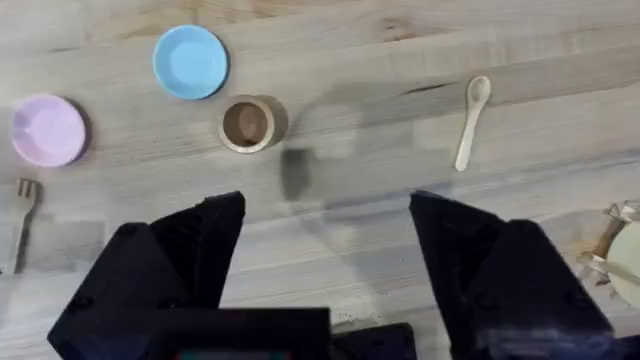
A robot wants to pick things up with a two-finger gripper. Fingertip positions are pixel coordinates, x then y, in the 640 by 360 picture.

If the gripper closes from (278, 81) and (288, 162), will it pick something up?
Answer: No

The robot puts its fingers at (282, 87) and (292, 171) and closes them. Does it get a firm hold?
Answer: No

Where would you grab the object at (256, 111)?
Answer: [[251, 161], [259, 88]]

